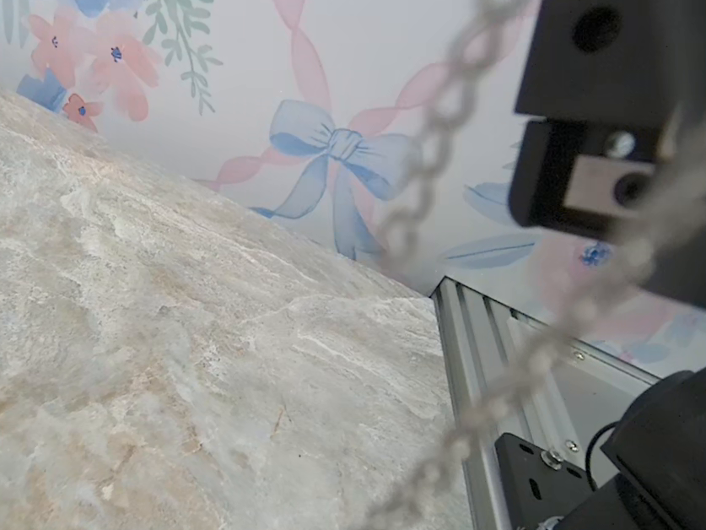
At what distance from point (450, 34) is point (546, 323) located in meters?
0.281

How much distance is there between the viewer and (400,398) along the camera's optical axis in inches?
16.49

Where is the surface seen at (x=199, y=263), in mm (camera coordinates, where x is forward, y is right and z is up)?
(418, -117, 0)

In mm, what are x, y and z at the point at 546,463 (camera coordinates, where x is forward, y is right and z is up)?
(430, 120, -126)

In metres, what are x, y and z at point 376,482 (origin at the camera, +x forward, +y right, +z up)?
(0.344, 0.010, -0.119)

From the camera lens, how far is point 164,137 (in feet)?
1.810

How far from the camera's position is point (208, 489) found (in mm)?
272

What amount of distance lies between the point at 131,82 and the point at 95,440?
0.383 meters

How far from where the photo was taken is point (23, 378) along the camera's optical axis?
0.841ft

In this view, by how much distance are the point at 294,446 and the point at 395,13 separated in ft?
1.144

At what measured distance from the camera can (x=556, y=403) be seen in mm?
520

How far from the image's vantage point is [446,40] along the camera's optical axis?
0.519 m

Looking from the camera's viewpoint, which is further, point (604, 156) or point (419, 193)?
point (419, 193)

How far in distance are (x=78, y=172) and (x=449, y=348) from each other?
0.343 meters

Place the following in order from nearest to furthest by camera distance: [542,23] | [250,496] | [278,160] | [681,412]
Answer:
[542,23], [250,496], [681,412], [278,160]

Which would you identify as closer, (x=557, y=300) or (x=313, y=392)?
(x=313, y=392)

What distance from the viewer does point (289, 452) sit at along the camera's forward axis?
1.058 feet

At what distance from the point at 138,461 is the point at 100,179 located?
0.256 meters

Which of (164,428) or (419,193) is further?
(419,193)

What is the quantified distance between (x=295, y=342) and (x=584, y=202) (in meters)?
0.301

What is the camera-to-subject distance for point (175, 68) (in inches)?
20.62

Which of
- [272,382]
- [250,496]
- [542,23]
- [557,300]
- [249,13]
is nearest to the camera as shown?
[542,23]

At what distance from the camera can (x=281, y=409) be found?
34.6 centimetres
